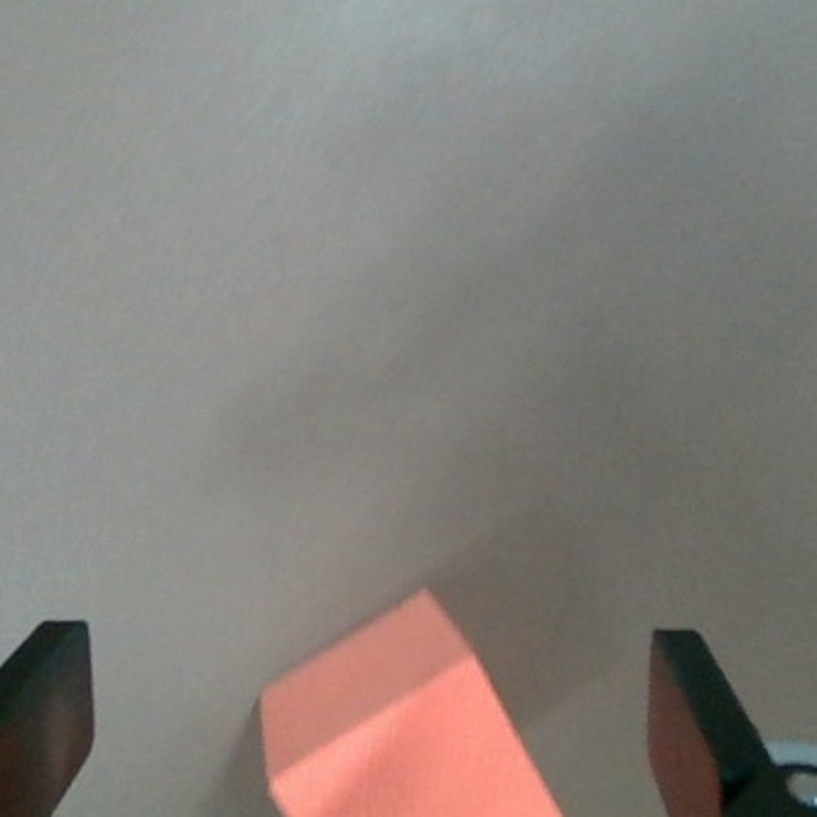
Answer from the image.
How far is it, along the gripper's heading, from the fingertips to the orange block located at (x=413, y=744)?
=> roughly 2.8 in
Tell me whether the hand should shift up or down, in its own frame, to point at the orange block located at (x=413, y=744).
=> down
